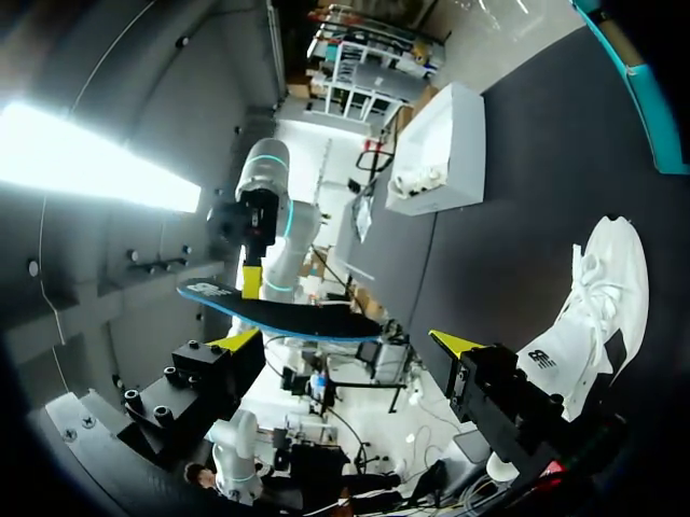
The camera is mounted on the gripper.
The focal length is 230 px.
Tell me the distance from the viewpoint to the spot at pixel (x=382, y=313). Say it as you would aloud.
Two hundred seventy centimetres.
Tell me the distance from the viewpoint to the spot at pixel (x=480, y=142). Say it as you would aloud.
Thirty-nine centimetres.
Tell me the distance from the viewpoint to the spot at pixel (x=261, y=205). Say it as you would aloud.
Thirty centimetres.
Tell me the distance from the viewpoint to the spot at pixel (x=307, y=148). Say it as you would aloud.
Four hundred sixty-nine centimetres.
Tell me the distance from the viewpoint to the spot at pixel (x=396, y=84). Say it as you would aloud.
Two hundred sixty-one centimetres.
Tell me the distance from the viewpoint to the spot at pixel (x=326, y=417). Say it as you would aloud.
Four hundred fifty-three centimetres.
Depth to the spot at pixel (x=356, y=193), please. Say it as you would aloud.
Two hundred eighty-four centimetres.
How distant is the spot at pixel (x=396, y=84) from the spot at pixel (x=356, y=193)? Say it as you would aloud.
One hundred eighty-two centimetres.
